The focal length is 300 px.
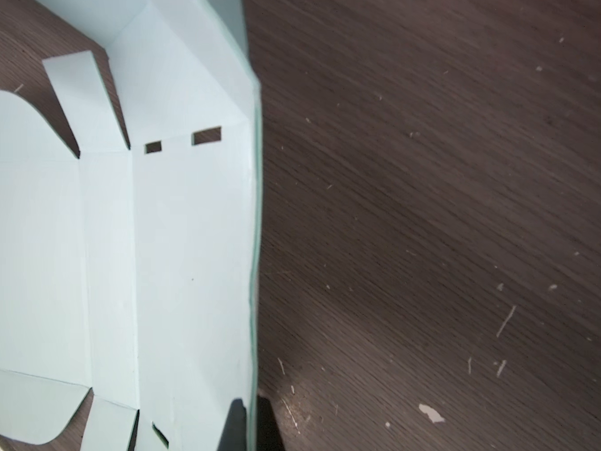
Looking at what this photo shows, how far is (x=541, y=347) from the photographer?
160mm

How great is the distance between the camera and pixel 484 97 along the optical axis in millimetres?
167

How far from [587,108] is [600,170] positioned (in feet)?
0.089

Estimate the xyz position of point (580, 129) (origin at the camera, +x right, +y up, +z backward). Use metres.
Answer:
(0.126, 0.040, -0.163)

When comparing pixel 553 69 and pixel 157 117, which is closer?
pixel 157 117

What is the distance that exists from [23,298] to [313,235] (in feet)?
0.605

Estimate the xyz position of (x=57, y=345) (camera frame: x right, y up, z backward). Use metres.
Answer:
(-0.151, -0.069, -0.162)

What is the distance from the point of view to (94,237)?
15.8cm

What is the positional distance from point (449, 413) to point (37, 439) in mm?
253

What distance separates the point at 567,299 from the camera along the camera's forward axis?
0.160 m

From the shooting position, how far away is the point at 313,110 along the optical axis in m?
0.174

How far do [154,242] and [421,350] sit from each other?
0.145m

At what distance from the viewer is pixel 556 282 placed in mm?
160

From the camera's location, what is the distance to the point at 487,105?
16.6 centimetres

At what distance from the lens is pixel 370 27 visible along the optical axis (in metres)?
0.173

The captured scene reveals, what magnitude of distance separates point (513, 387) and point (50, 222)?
0.870 ft

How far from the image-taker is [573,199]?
162mm

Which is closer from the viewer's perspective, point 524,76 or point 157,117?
point 157,117

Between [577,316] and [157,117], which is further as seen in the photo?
[577,316]

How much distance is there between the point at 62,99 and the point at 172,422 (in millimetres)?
165

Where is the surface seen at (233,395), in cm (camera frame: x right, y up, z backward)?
(-2.4, -5.5, -10.0)
